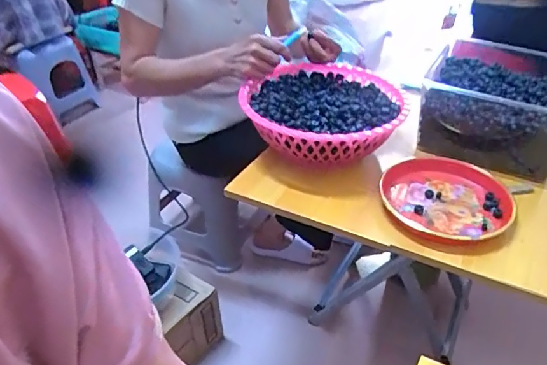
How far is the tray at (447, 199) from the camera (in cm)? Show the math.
Endpoints: (379, 181), (515, 219)
Physical size ≈ 23.8 cm
Size in the image = √((515 − 379)² + (219 − 181)²) = 141 px
Focal length ≈ 450 px
Distance = focal length × physical size ÷ size in the image = 450 × 23.8 ÷ 141 = 76.0 cm
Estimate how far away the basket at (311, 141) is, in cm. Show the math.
Endpoints: (238, 103), (408, 113)
Physical size ≈ 31.8 cm
Size in the image = √((408 − 238)² + (113 − 103)²) = 170 px
Distance = focal length × physical size ÷ size in the image = 450 × 31.8 ÷ 170 = 84.2 cm
